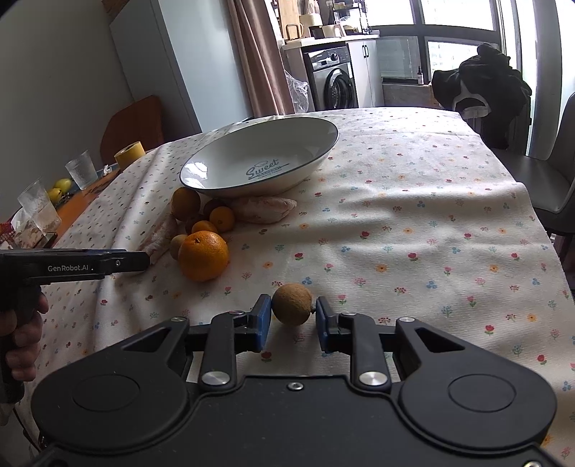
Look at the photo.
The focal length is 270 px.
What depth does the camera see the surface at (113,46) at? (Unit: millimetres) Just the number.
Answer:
927
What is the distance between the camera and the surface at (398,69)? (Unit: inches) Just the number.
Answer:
89.6
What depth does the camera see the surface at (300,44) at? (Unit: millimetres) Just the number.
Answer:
1325
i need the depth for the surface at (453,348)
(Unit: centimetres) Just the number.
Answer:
6.6
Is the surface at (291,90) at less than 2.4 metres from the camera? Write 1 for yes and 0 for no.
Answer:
1
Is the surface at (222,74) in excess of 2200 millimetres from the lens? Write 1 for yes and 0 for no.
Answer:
0
